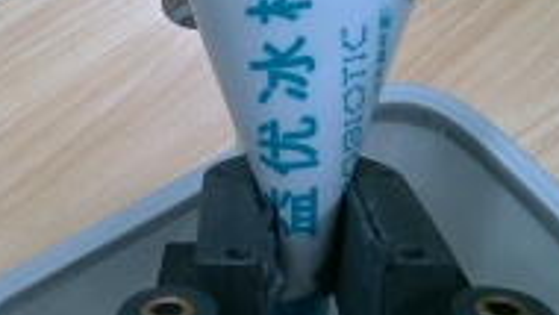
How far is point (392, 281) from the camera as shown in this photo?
0.078 m

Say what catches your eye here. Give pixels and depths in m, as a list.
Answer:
- white toothpaste tube [301,10]: 0.074 m
- grey holder [551,204]: 0.130 m

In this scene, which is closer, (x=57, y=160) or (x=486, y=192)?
(x=486, y=192)

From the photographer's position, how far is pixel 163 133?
285 millimetres

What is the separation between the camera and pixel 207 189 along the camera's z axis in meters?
0.094

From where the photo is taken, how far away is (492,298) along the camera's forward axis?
0.076 meters

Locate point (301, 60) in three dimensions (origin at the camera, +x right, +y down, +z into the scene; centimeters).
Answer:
(0.2, -1.2, 7.7)

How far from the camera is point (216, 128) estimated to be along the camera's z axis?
11.30 inches

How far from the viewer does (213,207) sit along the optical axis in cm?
9.0

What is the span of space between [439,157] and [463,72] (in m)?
0.164

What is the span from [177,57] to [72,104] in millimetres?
56

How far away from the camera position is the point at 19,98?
299 mm

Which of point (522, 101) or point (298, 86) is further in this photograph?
point (522, 101)

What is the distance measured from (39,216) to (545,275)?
0.656 ft

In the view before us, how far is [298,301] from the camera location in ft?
0.317

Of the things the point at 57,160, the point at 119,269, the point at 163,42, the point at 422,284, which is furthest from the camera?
the point at 163,42

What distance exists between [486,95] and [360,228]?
0.735 feet

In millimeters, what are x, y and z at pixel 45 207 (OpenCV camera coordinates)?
(-99, 21, 263)
